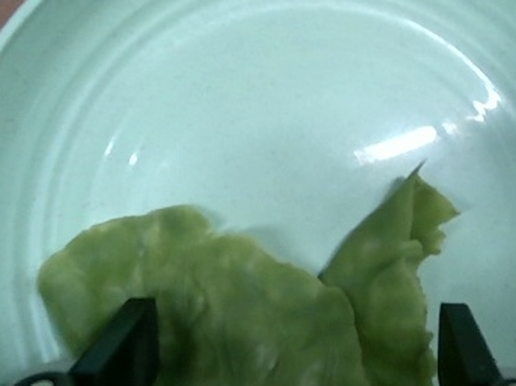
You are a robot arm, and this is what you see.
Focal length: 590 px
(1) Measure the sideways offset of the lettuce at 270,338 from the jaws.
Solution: Left by 0.2 inches.
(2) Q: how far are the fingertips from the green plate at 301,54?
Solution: About 3.3 inches.
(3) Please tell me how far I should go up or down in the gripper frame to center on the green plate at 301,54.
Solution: Up by 3.2 inches.
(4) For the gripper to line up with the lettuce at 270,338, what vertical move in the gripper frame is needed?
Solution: Up by 0.3 inches.
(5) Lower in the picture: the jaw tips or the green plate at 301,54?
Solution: The jaw tips.
